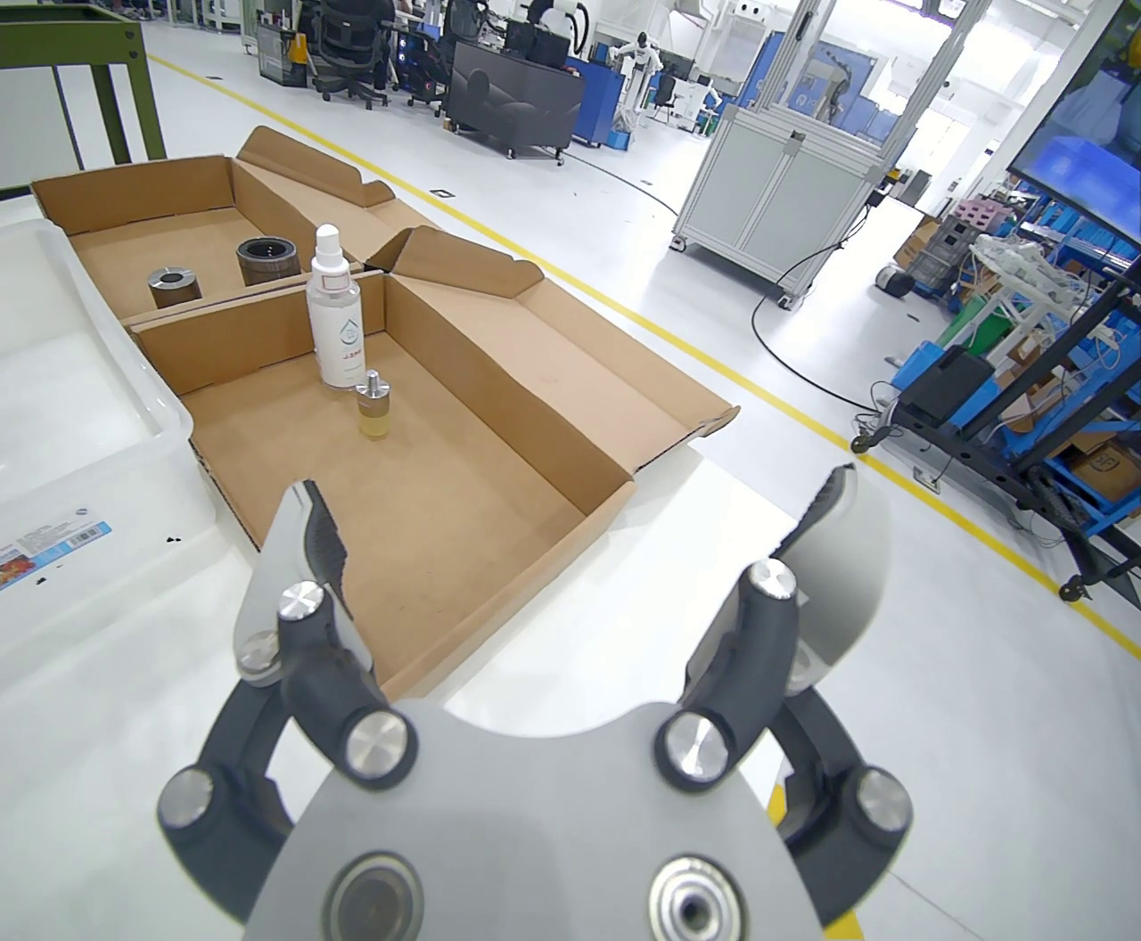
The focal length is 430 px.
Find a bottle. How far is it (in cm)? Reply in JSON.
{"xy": [331, 292], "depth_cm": 32.8}
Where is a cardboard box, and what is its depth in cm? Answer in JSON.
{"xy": [529, 410], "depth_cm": 37.2}
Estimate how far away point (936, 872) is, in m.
0.759
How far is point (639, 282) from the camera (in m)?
2.348
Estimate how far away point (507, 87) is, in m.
3.180
